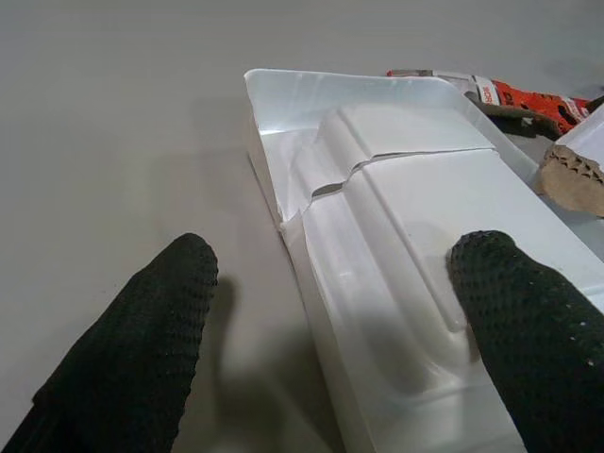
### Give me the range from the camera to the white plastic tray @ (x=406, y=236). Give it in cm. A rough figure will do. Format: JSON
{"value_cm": 11}

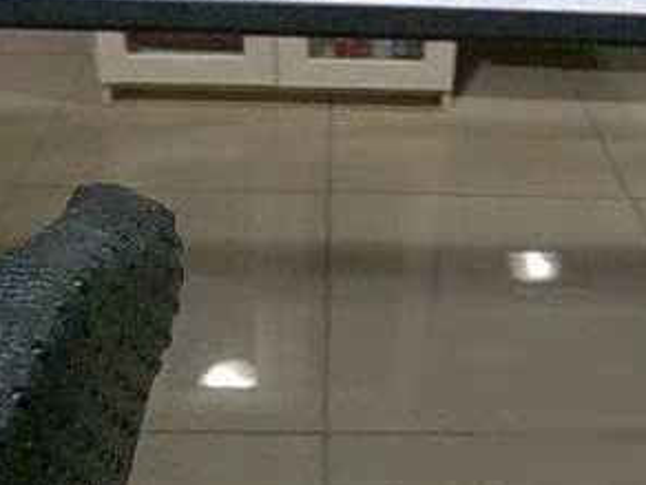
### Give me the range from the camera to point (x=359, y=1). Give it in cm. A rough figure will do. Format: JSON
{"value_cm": 46}

